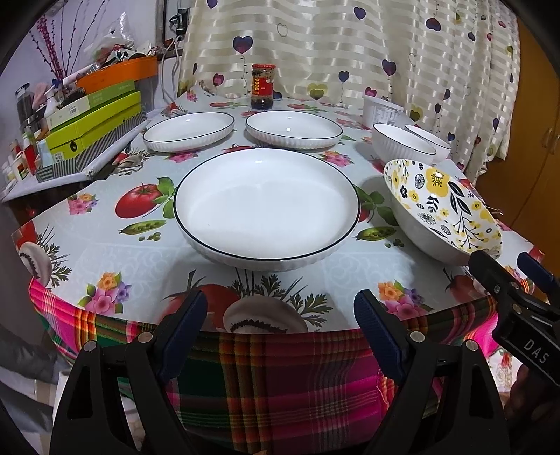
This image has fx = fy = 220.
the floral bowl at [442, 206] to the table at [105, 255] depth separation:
77 mm
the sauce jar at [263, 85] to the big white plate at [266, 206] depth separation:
264 mm
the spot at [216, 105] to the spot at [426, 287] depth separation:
404 mm
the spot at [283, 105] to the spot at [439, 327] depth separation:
456 mm
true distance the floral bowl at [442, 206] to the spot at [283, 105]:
555 mm
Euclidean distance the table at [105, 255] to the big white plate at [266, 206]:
180 mm
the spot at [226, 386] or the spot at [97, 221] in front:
The spot at [226, 386]
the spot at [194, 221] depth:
192 mm
